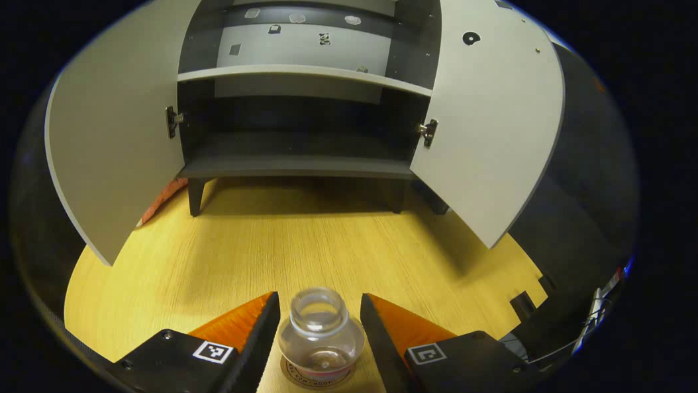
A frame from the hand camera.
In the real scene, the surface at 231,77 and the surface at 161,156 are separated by 34.9cm, point to point.
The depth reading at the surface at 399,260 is 33.3cm.
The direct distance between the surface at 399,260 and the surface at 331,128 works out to 40.8cm.
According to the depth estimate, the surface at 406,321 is 10.0cm from the camera.
